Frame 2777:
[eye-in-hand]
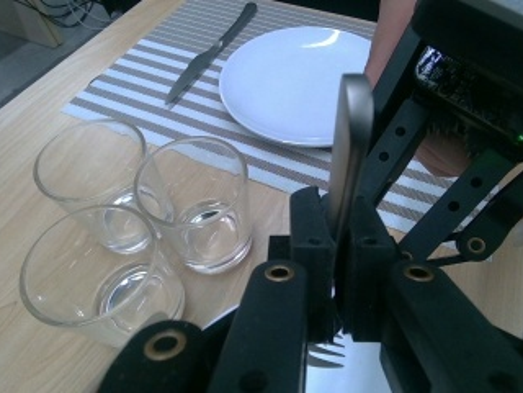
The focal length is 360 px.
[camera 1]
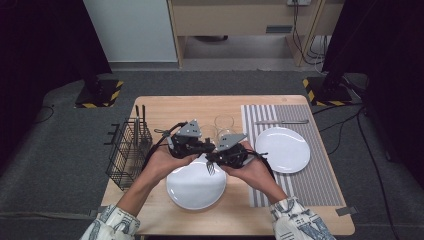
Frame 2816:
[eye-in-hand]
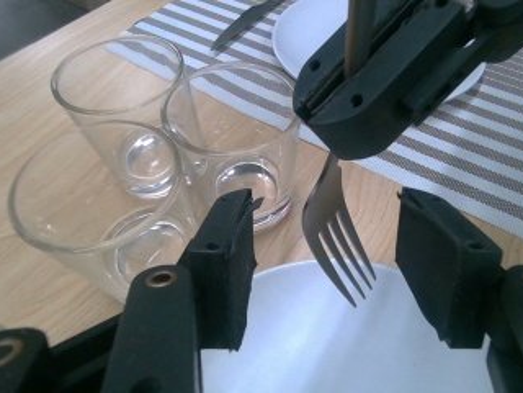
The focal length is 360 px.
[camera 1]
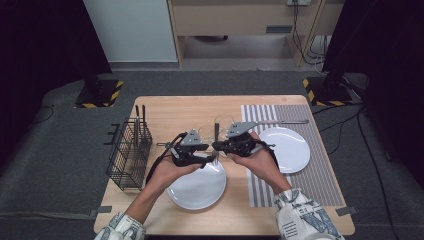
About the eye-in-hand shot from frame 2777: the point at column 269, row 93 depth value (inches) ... 16
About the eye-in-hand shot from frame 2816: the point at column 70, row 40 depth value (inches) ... 15
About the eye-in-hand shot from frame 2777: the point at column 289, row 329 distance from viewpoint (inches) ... 2
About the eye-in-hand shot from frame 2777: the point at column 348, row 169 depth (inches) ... 3
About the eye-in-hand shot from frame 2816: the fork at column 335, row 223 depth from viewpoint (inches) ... 5
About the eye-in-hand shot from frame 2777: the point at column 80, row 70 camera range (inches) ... 17
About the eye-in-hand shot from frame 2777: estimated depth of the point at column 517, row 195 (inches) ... 4
